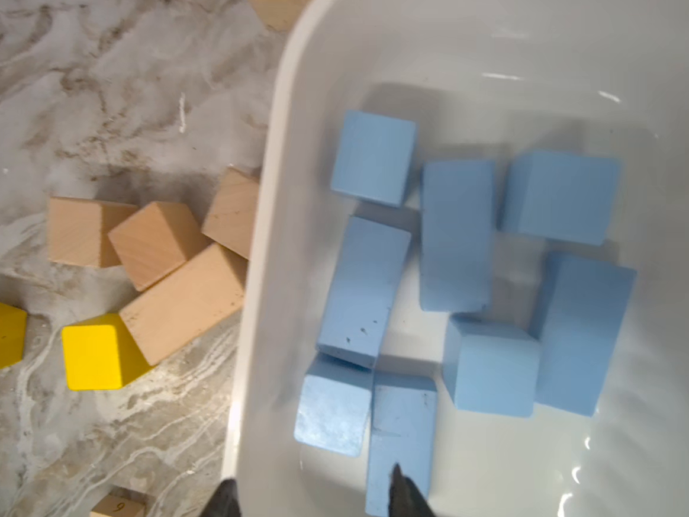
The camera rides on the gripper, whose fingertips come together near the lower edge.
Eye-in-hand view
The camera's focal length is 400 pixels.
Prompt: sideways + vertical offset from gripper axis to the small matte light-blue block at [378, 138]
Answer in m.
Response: right by 0.022 m, up by 0.063 m

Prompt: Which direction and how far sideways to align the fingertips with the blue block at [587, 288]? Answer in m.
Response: right by 0.108 m

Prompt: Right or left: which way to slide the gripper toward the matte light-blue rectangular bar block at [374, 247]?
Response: right

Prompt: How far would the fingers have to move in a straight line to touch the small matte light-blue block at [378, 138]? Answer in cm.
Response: 11.7 cm

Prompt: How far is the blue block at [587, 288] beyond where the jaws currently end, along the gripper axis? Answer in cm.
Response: 8.0 cm

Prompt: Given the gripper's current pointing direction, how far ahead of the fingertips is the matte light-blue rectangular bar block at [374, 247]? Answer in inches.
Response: 3.8 in

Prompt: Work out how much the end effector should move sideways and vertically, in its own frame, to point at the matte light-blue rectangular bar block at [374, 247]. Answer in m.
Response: right by 0.023 m, up by 0.020 m

